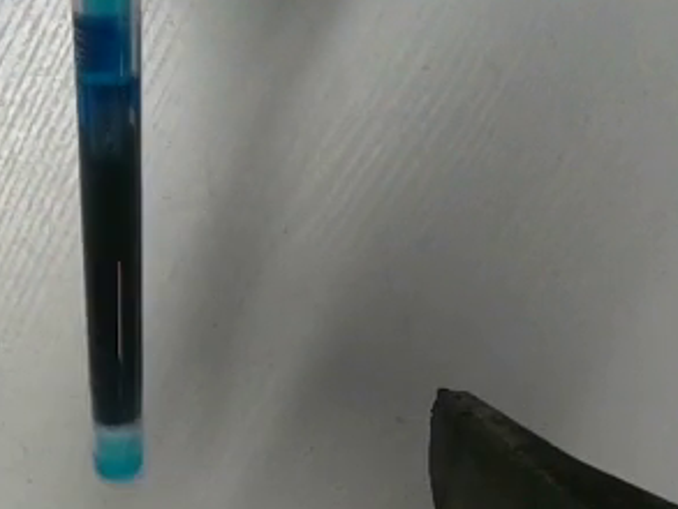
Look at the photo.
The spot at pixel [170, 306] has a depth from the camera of 28.4 cm.
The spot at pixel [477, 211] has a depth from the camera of 29.4 cm.
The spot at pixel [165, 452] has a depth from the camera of 29.0 cm.
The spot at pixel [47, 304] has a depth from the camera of 27.8 cm.
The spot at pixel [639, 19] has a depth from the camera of 29.3 cm.
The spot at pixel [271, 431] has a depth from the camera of 29.5 cm.
